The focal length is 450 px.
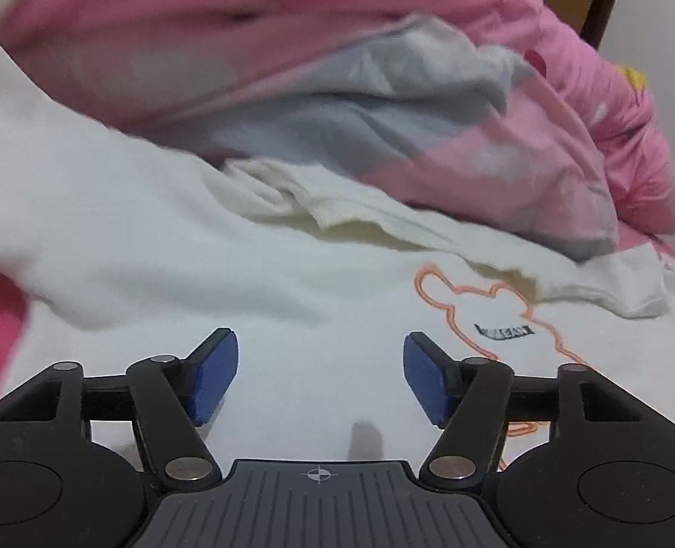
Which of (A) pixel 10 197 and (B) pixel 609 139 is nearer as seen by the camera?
(A) pixel 10 197

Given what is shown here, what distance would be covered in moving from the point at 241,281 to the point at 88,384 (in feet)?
0.423

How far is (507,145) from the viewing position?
1.148 ft

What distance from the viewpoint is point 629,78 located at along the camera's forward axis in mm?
646

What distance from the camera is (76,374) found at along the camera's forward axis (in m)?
0.090

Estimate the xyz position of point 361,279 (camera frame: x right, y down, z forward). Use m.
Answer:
(0.014, 0.003, 0.260)

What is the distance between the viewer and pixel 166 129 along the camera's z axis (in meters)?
0.300

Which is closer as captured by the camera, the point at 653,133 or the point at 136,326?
the point at 136,326

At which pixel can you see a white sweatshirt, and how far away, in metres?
(177, 272), 0.199 metres

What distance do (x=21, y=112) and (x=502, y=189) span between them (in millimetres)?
365

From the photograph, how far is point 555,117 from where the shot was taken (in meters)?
0.390

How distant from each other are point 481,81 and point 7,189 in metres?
0.353

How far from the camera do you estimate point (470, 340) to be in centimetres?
24.3

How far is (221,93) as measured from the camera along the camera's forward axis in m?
0.299

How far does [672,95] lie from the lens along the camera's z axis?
1.260m

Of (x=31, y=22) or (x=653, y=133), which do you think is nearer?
(x=31, y=22)

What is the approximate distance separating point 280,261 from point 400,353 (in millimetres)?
82

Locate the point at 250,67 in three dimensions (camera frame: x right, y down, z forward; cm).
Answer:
(-6.4, -15.1, 29.4)
